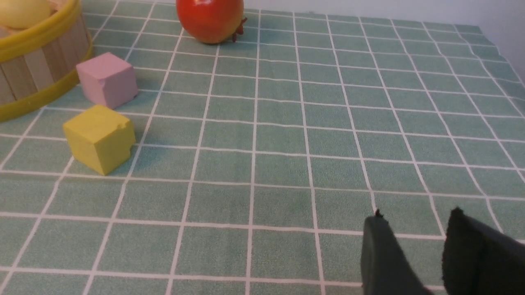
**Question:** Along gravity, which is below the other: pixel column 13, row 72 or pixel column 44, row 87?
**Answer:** Of pixel column 13, row 72 and pixel column 44, row 87, pixel column 44, row 87 is lower.

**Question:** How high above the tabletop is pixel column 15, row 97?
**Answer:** Measured up from the tabletop, pixel column 15, row 97 is at 1.8 cm.

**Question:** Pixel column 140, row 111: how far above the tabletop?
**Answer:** Measured up from the tabletop, pixel column 140, row 111 is at 0.0 cm.

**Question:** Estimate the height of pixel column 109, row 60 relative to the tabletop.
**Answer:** Measured up from the tabletop, pixel column 109, row 60 is at 3.4 cm.

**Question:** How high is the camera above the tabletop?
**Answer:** The camera is 22.0 cm above the tabletop.

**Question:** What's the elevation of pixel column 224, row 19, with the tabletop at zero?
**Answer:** Measured up from the tabletop, pixel column 224, row 19 is at 4.1 cm.

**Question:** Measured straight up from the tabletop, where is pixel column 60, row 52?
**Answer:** Measured up from the tabletop, pixel column 60, row 52 is at 3.7 cm.

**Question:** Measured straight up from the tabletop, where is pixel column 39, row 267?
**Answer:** Pixel column 39, row 267 is 0.0 cm above the tabletop.

